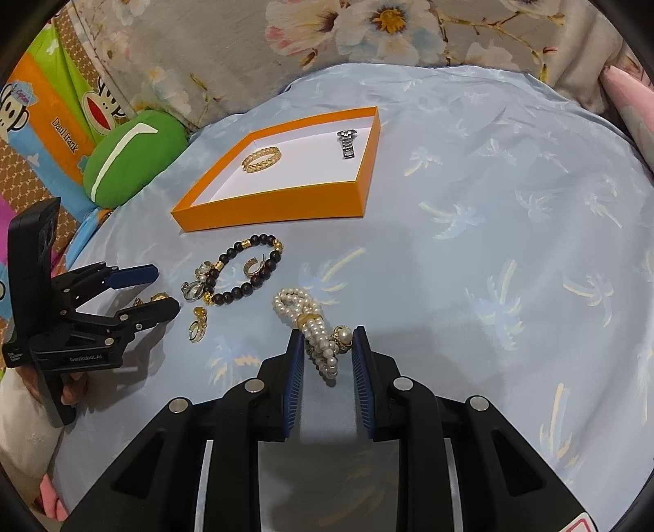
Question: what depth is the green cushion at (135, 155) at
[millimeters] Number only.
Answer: 479

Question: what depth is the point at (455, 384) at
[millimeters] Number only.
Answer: 99

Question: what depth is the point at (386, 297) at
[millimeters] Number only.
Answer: 140

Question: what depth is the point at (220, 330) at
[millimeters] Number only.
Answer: 156

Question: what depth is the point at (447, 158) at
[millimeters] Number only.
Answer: 215

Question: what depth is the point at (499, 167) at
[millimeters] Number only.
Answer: 183

